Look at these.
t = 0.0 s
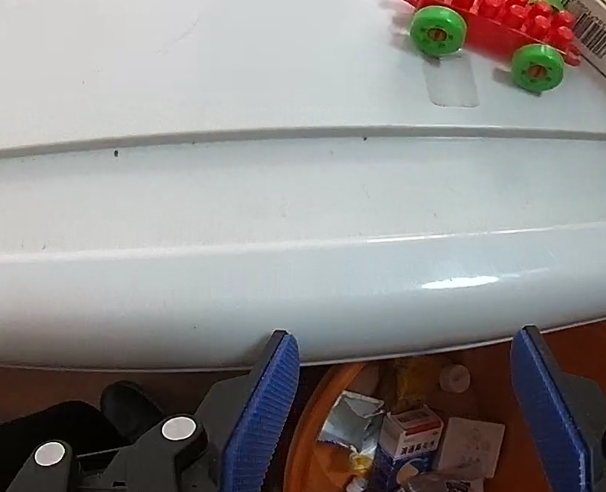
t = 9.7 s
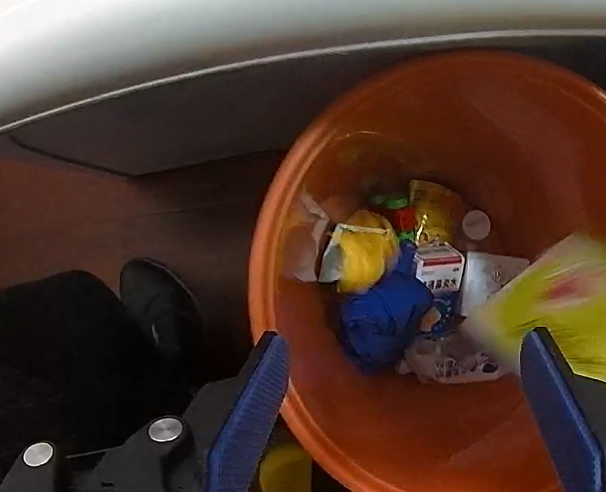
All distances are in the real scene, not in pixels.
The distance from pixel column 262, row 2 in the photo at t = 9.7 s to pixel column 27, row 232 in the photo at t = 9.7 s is five hundred sixty-two millimetres.
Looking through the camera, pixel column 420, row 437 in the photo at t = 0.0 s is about three hundred ninety-two millimetres away.
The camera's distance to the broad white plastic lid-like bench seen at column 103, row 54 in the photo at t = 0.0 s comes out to one hundred fifty-two millimetres.
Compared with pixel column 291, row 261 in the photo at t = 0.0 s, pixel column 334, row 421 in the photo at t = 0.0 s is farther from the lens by two hundred sixty-seven millimetres.
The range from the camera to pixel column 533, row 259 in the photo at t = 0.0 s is one hundred thirty-six millimetres.
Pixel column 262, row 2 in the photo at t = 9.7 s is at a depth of one hundred twenty-one millimetres.
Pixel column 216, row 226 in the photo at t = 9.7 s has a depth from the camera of five hundred eleven millimetres.
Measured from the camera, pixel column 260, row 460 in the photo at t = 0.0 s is eighty-nine millimetres away.
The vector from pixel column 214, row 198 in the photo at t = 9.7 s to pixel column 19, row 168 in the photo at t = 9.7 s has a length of three hundred eight millimetres.
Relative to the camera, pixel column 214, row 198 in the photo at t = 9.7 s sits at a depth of five hundred thirteen millimetres.
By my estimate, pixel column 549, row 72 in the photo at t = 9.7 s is one hundred ninety-four millimetres from the camera.
